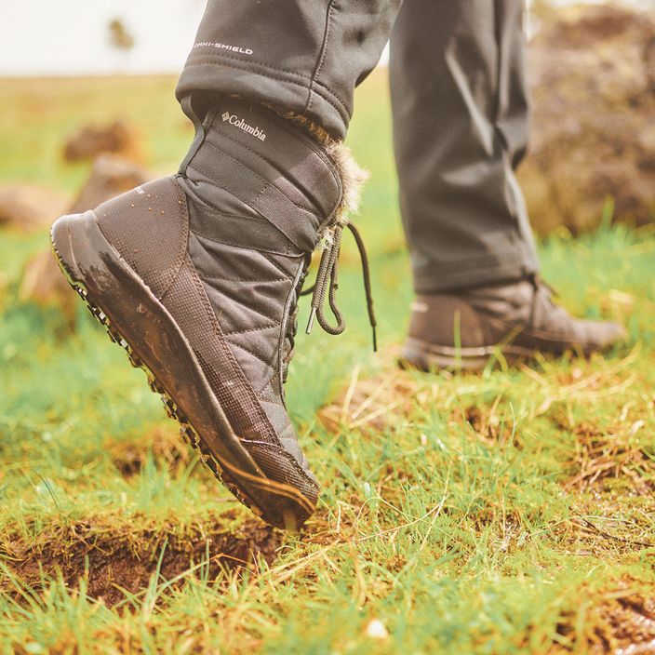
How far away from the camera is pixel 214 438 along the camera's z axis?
3.71ft

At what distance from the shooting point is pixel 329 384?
5.67 ft

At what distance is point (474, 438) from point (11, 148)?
1868cm

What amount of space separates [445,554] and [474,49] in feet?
4.41

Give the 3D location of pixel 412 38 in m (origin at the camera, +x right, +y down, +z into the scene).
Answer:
(0.24, -0.81, 1.65)

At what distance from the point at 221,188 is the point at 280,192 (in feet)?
0.38

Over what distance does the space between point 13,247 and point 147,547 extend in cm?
617

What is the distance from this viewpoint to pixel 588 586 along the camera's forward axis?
88cm

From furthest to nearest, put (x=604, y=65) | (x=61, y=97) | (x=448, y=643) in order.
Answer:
1. (x=61, y=97)
2. (x=604, y=65)
3. (x=448, y=643)

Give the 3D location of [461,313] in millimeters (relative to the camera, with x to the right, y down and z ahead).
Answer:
(399, -43, 1770)

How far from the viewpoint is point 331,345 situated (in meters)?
2.28

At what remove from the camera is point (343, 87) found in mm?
1109

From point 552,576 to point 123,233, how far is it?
0.98 metres

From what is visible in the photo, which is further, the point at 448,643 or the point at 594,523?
the point at 594,523

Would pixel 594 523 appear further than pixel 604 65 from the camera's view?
No

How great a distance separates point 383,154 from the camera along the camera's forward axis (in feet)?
35.1

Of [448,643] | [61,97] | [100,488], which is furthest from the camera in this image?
[61,97]

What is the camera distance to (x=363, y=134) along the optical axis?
44.5 ft

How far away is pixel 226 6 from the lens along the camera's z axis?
107 cm

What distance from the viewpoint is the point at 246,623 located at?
0.87 metres

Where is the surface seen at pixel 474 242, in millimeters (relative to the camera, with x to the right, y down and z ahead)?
(435, -251, 1745)

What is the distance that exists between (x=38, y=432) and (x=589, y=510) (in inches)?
63.6

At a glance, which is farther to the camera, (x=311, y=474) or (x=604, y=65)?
(x=604, y=65)
